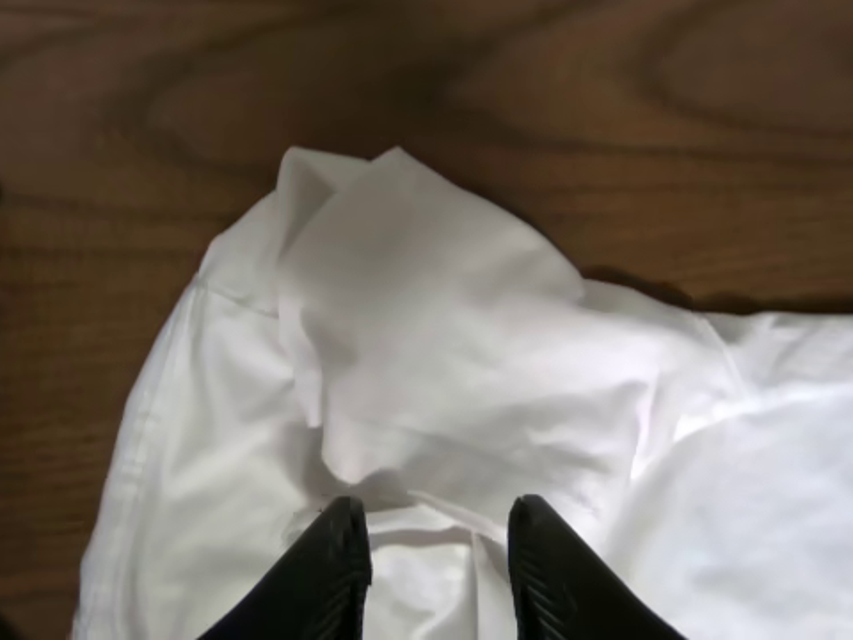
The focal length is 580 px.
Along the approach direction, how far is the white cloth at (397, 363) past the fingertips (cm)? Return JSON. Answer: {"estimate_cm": 11.8}
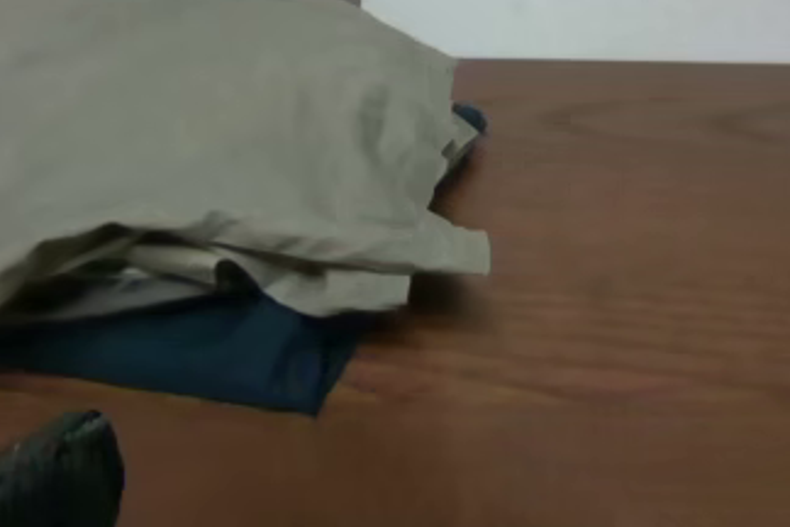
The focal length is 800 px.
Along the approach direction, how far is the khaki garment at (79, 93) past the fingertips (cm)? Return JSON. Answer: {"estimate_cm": 25.5}
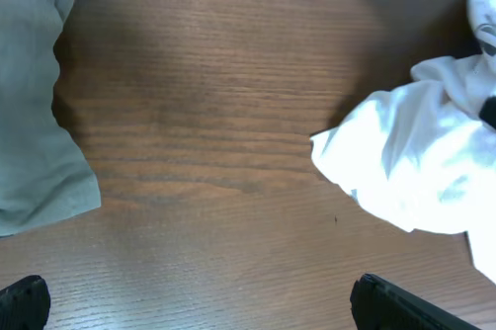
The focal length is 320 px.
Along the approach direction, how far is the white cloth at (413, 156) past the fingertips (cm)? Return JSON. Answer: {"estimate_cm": 17.4}
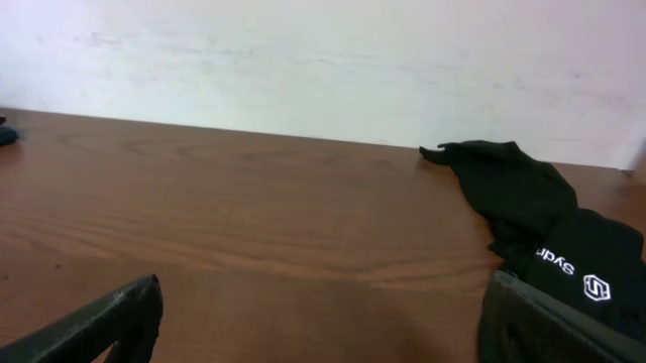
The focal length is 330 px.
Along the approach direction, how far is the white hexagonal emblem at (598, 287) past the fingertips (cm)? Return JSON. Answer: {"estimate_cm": 14.6}
